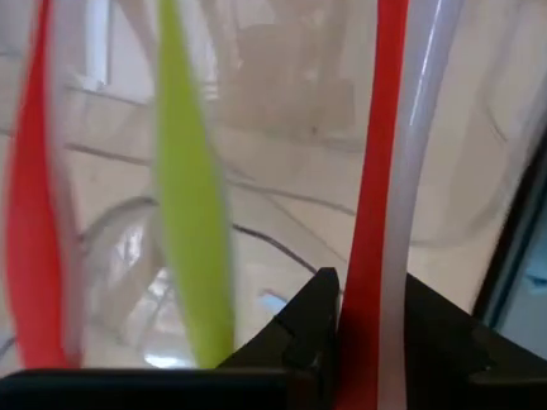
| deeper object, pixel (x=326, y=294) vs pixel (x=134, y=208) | pixel (x=134, y=208) |
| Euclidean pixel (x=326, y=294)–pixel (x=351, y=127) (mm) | 171 |
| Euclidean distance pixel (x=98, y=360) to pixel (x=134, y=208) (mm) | 111 |
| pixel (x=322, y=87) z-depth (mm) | 233 |
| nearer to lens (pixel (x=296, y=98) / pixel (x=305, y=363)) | pixel (x=305, y=363) |
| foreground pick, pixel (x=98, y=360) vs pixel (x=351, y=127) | pixel (x=351, y=127) |
